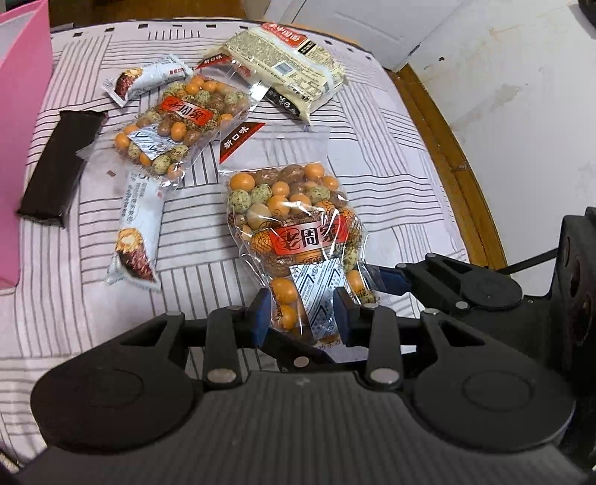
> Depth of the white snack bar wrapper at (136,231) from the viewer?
Maybe 18.3 centimetres.
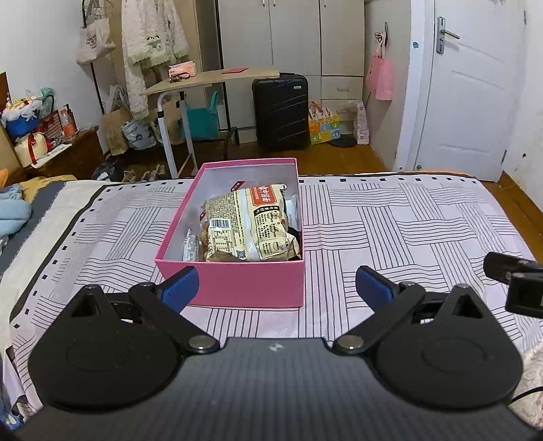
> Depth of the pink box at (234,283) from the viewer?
Maybe 33.1 centimetres.
